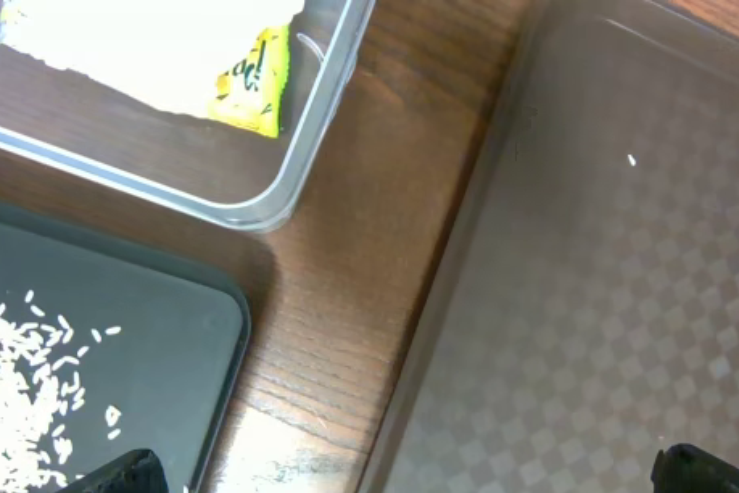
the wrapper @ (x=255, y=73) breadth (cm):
3
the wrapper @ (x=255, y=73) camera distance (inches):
10
